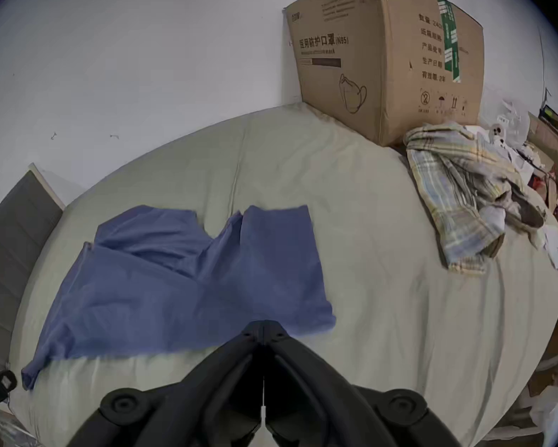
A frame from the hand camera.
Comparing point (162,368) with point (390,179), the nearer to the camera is point (162,368).
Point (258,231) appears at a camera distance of 0.310 m.
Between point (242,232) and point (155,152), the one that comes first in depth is point (242,232).
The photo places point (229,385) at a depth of 0.054 m.
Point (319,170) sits 0.415 m from the camera.
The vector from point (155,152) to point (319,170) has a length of 0.762 m.
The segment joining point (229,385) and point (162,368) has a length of 0.213 m.
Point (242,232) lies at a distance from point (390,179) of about 0.305 m.
